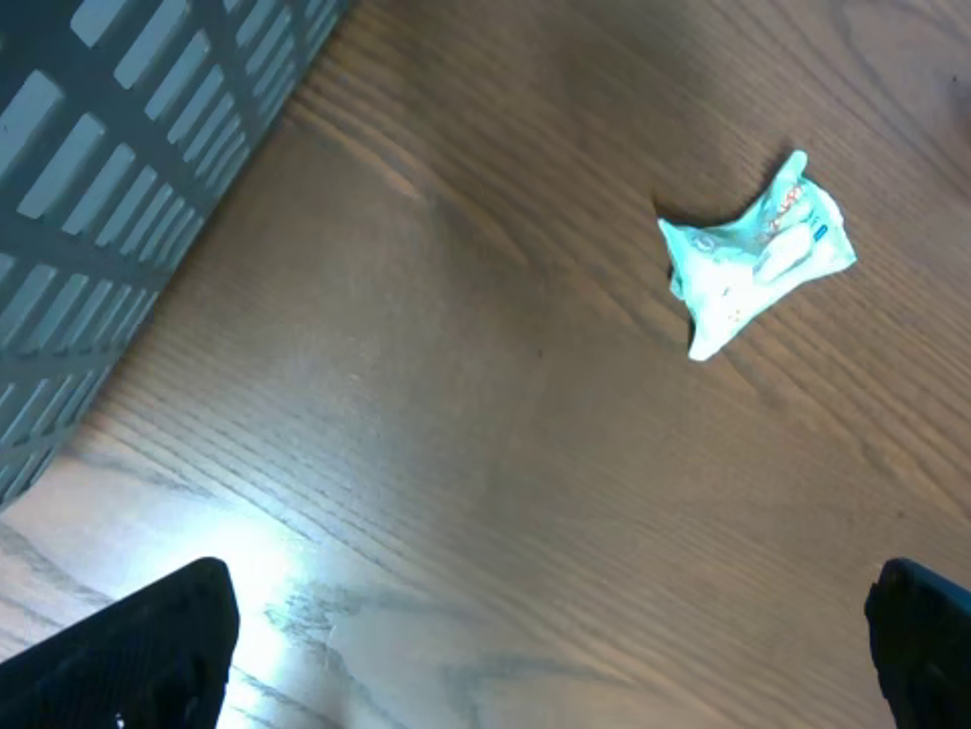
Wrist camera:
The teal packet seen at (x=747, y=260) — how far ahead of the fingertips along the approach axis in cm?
28.0 cm
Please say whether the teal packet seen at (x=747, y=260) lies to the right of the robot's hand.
yes
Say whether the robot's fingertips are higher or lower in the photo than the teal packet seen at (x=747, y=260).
lower
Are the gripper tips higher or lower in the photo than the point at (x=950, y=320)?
lower
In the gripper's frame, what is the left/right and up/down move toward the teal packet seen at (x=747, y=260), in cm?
right: 11.1 cm, down: 3.4 cm
